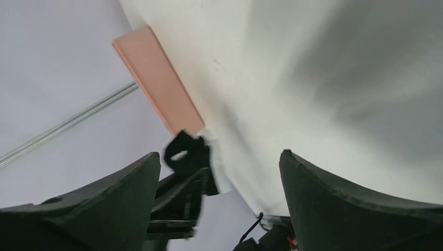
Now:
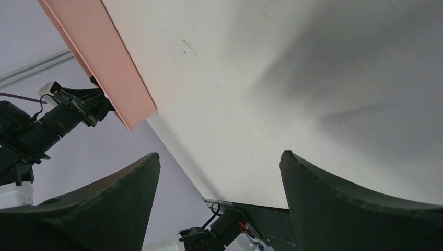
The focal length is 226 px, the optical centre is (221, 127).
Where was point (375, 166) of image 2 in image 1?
[395, 161]
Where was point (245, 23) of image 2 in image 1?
[254, 36]
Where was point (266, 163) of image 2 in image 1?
hidden
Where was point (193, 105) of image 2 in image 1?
[230, 118]
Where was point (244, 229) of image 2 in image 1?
[293, 246]
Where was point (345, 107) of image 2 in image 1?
[351, 101]
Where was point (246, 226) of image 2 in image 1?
[294, 242]
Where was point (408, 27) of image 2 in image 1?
[382, 15]
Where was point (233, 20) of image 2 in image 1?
[246, 35]
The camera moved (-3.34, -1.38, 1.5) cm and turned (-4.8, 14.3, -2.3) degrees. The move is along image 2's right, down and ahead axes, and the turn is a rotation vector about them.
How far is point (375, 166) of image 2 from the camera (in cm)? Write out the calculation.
Same point in image 1: (395, 161)
Lens distortion: small
Corrected for the turn = (395, 161) rotated by (4.8, -14.3, 2.3) degrees = (316, 143)
Shift in x = 316 - 375 = -59 px
Pixels from centre = 316 - 221 = 95 px
Depth = (focal length * move right - pixels from centre * move ahead) / shift = (226 * (-3.34) - 95 * 1.5) / (-59) = (-754.84 - 142.5) / (-59) = -897.34 / (-59) = 15.2 cm
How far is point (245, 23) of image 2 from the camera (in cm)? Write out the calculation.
Same point in image 1: (254, 36)
Lens distortion: small
Corrected for the turn = (254, 36) rotated by (4.8, -14.3, 2.3) degrees = (202, 14)
Shift in x = 202 - 245 = -43 px
Pixels from centre = 202 - 221 = -19 px
Depth = (focal length * move right - pixels from centre * move ahead) / shift = (226 * (-3.34) - (-19) * 1.5) / (-43) = (-754.84 - (-28.5)) / (-43) = -726.34 / (-43) = 16.9 cm
